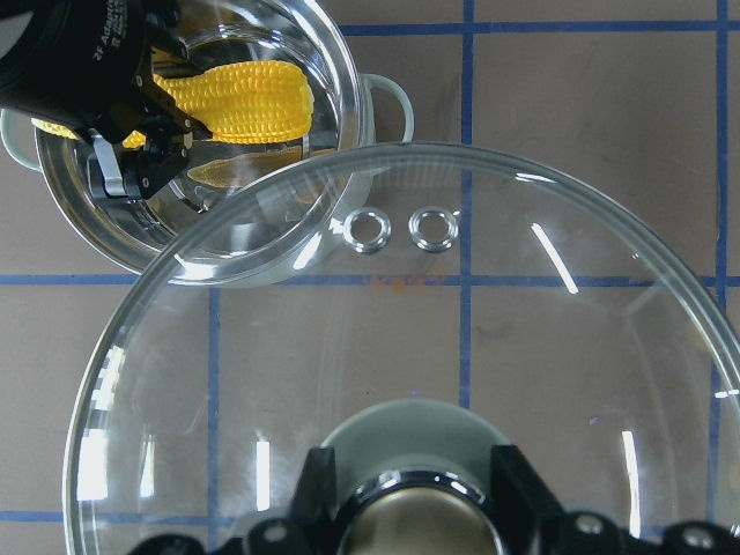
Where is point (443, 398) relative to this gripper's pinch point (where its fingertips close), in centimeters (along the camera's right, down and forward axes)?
(5.2, 5.7, 34.3)

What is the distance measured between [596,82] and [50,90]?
45.3 cm

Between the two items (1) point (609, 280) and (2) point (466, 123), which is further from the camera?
(2) point (466, 123)

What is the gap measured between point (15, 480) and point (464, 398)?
0.45 m

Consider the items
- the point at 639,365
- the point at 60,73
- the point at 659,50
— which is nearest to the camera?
the point at 60,73

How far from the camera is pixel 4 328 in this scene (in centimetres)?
52.8

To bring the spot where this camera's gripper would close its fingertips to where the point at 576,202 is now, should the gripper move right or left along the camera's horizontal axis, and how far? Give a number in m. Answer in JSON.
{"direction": "right", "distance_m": 0.067}

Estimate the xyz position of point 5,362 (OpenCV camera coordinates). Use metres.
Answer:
(-0.370, 0.088, 0.528)

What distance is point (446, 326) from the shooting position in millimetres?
503

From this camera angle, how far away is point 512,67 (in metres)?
0.50

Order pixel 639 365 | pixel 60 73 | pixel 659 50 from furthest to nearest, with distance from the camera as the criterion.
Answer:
pixel 659 50
pixel 639 365
pixel 60 73

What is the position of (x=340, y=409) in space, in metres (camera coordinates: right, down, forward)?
(-0.034, 0.127, 0.501)

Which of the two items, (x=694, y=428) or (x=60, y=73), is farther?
(x=694, y=428)

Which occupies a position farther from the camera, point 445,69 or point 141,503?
point 445,69

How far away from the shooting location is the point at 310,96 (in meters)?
0.36

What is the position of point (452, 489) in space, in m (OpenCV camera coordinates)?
(0.019, 0.054, 0.133)

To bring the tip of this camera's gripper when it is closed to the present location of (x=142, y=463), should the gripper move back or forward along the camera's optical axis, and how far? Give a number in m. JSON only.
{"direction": "forward", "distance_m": 0.060}

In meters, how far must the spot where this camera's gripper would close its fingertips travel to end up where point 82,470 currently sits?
0.13

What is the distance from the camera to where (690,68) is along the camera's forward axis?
49.5 cm

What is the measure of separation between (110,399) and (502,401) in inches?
14.66

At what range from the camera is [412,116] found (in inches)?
15.85

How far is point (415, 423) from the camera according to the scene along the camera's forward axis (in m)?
0.15

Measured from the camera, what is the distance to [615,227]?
0.21 m

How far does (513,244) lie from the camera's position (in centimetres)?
48.2

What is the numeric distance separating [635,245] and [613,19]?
0.39m

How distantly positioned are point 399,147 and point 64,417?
0.49 metres

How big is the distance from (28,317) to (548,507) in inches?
21.99
